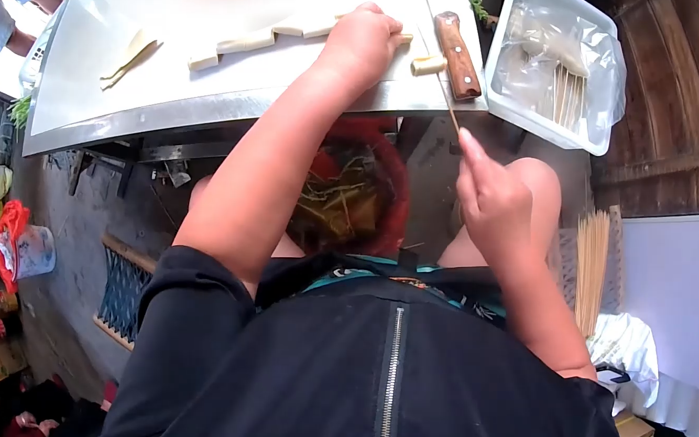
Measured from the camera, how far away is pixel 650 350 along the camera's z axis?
1.505 ft

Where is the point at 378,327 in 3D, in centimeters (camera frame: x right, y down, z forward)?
(2.3, 9.5, 26.8)

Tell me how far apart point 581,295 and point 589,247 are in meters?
0.116

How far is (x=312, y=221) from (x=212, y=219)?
419 mm

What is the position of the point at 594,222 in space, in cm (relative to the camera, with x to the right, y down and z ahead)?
(56.3, 2.5, 58.9)

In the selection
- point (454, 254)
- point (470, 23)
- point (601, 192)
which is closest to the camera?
point (470, 23)

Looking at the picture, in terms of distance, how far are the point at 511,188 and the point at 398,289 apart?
5.79 inches

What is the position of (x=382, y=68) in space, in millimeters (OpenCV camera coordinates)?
(30, -146, 289)

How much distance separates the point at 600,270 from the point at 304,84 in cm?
75.0

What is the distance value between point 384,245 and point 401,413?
15.97 inches

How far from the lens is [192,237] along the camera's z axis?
249 millimetres

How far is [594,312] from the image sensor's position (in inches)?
23.35

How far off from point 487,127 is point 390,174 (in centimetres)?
43.6

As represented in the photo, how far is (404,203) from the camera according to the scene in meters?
0.592

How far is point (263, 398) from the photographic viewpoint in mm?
183

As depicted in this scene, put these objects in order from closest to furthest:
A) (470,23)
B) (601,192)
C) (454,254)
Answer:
(470,23) < (454,254) < (601,192)

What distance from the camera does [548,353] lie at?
0.272 metres

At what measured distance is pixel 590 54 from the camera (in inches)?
15.48

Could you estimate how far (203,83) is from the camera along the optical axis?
14.25 inches

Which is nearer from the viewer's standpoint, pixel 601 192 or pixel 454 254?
pixel 454 254

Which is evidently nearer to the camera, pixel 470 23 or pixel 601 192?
pixel 470 23

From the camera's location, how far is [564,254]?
1.950 ft
